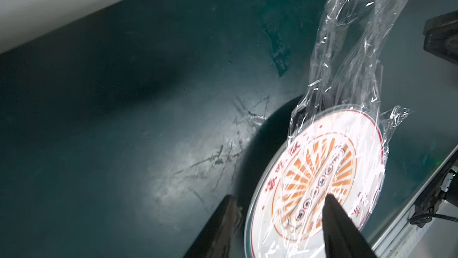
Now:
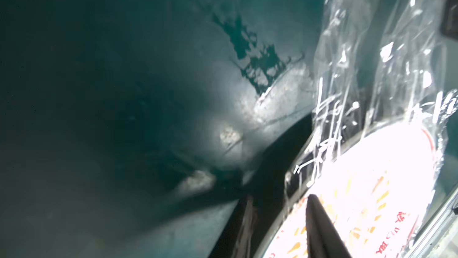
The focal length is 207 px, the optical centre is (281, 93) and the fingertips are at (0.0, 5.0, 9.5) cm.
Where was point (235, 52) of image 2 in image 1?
[272, 48]
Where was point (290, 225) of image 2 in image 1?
[286, 164]
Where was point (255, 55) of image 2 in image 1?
[280, 52]
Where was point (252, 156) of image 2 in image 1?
[270, 110]
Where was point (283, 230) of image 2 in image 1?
[281, 164]
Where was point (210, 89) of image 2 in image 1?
[258, 64]
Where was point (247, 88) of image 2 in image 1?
[274, 69]
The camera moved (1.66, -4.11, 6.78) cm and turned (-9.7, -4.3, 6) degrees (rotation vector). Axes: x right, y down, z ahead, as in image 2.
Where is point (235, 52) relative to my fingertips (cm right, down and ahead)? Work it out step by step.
In image 1: (272, 48)
Lens distortion: small
Without the rotation = (272, 48) rotated by (9.7, 4.3, -6) degrees = (281, 10)
Disparity in x = 281 - 235 = 46 px
Pixels from centre = 281 - 281 = 0 px
Depth = (focal length * move right - pixels from centre * move ahead) / disparity = (207 * 1.66 - 0 * 6.78) / 46 = (343.62 - 0) / 46 = 343.62 / 46 = 7.5 cm
Right of the camera = (x - centre x) * depth / focal length = (235 - 281) * 7.5 / 207 = -1.7 cm
Down from the camera = (y - centre y) * depth / focal length = (52 - 93) * 7.5 / 207 = -1.5 cm
From the fingertips = (right, down, depth) - fingertips = (-1.7, -1.5, 7.5) - (0.0, 5.0, 9.5) = (-1.7, -6.5, -2.0) cm
Between the fingers? no
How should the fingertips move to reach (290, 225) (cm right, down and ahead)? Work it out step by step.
In image 1: (286, 164)
Lens distortion: small
Without the rotation = (286, 164) rotated by (9.7, 4.3, -6) degrees = (306, 125)
Disparity in y = 125 - 225 = -100 px
Pixels from centre = 125 - 93 = 32 px
Depth = (focal length * move down - pixels from centre * move ahead) / disparity = (207 * (-4.11) - 32 * 6.78) / (-100) = (-850.77 - 216.96) / (-100) = -1067.73 / (-100) = 10.7 cm
Right of the camera ~ 0.5 cm
Down from the camera ~ 6.4 cm
From the fingertips = (right, down, depth) - fingertips = (0.5, 6.4, 10.7) - (0.0, 5.0, 9.5) = (0.5, 1.4, 1.2) cm
Between the fingers? maybe
